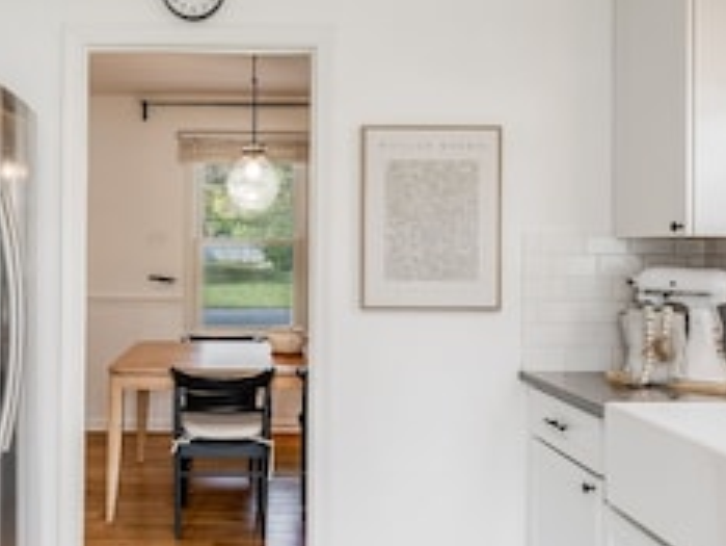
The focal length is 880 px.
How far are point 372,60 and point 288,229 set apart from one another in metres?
3.63

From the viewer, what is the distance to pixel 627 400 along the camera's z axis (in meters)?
2.55

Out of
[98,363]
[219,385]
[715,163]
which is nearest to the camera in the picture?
[715,163]

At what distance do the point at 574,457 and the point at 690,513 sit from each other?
0.75 meters

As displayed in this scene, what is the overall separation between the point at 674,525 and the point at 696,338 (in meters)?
0.89

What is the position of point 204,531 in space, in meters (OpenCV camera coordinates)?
(-0.76, 1.21, 4.08)

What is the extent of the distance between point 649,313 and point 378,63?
119 cm

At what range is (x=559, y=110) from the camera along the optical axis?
3141 mm

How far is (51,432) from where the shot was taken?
286 cm

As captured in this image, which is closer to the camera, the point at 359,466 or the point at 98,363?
the point at 359,466

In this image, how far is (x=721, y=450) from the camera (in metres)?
1.87

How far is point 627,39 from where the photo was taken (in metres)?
3.03

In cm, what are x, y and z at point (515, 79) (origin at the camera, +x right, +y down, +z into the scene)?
(50, -66, 312)

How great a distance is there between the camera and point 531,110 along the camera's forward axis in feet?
10.3

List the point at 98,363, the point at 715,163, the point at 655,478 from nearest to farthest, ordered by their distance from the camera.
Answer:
1. the point at 655,478
2. the point at 715,163
3. the point at 98,363

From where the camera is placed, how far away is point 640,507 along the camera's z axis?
222 cm

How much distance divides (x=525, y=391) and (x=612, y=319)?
392mm

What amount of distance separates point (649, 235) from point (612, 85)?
589 millimetres

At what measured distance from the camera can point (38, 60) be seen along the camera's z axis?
2877mm

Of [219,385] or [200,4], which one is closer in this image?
[200,4]

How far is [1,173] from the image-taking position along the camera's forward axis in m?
2.34

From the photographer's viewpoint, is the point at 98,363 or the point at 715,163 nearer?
the point at 715,163

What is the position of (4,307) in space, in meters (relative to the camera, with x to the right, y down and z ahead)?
(-1.02, 0.10, 2.40)
